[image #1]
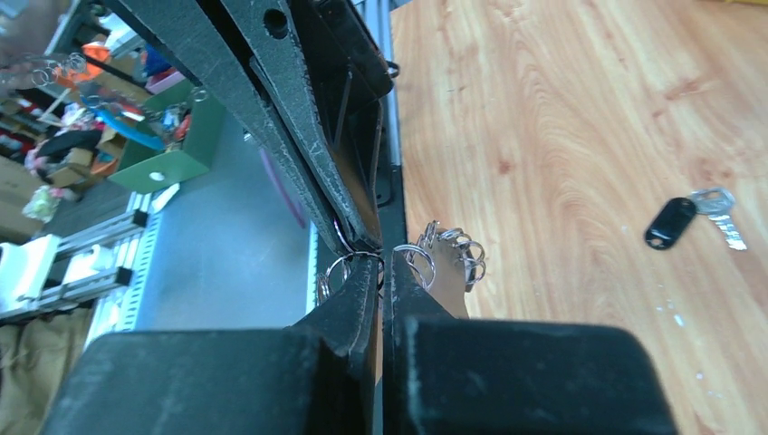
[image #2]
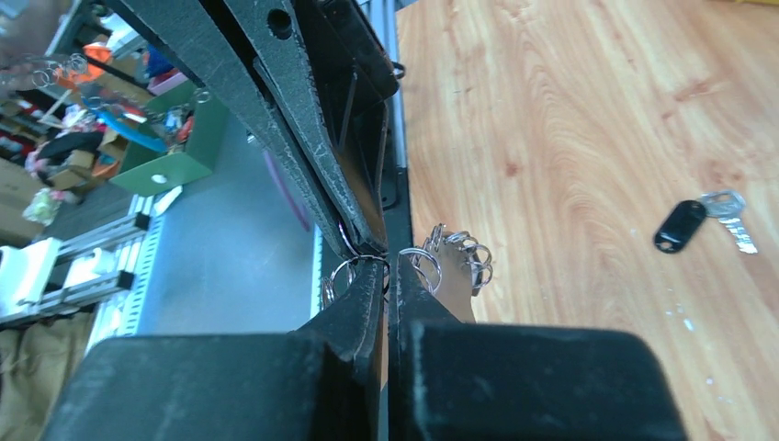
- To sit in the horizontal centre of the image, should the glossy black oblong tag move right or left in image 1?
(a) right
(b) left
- b
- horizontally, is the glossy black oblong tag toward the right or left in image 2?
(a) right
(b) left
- a
